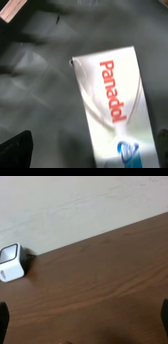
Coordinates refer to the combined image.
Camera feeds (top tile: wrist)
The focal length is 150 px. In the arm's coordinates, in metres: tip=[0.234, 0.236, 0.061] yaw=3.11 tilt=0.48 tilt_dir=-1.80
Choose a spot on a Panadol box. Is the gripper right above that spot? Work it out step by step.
Panadol box: at (115, 107)
Where the gripper would land: (90, 122)
Gap right in the image ≈ 0.024 m
Gap up in the image ≈ 0.014 m
Image right, in the arm's axes = (cos(yaw), sin(yaw)) = (cos(3.11), sin(3.11)) = (-1.000, 0.032)
Image up, in the arm's axes = (-sin(yaw), cos(yaw)) = (-0.032, -1.000)
Move = gap right × image right + gap up × image up = 0.024 × (-1.000, 0.032) + 0.014 × (-0.032, -1.000) = (-0.024, -0.013) m
New position = tip + move = (0.234, 0.236) + (-0.024, -0.013) = (0.210, 0.223) m
Length of the move = √((-0.024)² + (-0.013)²) = 0.027 m
Lined up (within 0.02 m)? 0.027 ≥ 0.02, so no
